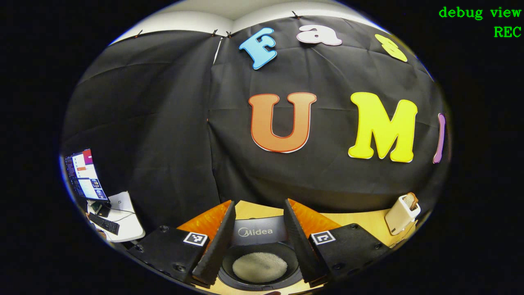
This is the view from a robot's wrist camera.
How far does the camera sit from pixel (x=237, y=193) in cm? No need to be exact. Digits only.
78
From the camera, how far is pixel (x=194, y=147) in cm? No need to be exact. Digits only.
69
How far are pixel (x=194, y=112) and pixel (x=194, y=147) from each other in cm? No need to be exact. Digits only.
23
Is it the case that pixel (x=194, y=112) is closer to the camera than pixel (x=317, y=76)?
Nope.
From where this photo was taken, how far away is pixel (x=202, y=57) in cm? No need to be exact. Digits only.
60
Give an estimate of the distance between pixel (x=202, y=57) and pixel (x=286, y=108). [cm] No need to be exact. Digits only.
70
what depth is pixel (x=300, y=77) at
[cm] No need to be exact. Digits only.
49
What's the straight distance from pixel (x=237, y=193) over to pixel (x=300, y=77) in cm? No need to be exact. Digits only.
82
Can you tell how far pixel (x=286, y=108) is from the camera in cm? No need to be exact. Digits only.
56
